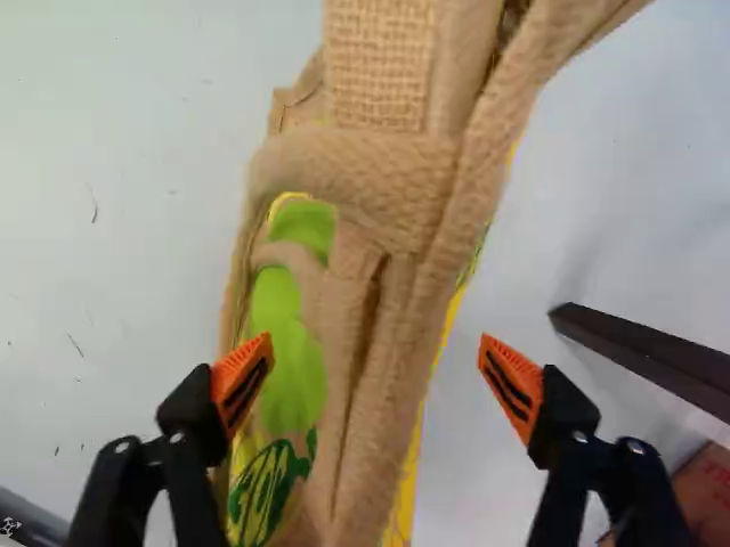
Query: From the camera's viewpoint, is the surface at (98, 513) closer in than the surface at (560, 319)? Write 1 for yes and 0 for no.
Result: 1
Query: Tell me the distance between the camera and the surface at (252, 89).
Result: 271 millimetres
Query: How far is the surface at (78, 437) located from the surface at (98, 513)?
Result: 402 millimetres
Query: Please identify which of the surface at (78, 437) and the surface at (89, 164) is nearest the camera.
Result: The surface at (89, 164)
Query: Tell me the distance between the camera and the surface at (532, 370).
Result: 140 millimetres
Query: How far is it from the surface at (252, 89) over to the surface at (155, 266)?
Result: 215 millimetres
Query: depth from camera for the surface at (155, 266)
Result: 298 millimetres
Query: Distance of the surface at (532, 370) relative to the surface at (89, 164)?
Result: 429 millimetres
